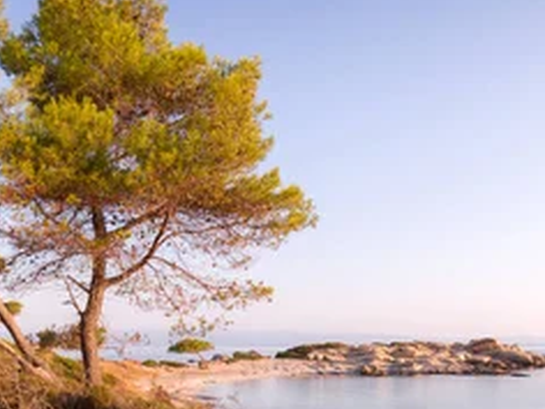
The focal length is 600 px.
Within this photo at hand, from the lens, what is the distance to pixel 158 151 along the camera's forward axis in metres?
11.9

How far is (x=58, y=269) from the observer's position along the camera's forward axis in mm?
12886

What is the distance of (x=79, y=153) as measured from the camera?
1175 cm

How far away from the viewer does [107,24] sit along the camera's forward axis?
1292 centimetres

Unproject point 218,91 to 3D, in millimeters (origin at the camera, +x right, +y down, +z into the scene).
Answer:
(-1176, -2206, 12509)

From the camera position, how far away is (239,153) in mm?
12494

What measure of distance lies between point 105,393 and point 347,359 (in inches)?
1915

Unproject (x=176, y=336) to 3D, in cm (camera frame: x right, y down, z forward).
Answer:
(-218, 296, 1299)

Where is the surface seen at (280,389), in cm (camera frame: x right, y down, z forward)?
(36, 1120, 3535)

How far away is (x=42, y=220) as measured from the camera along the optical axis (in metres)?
11.9

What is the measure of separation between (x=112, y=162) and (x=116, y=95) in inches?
67.3

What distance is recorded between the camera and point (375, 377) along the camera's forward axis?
4537 centimetres

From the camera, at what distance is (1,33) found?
43.7ft

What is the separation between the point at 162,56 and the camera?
511 inches
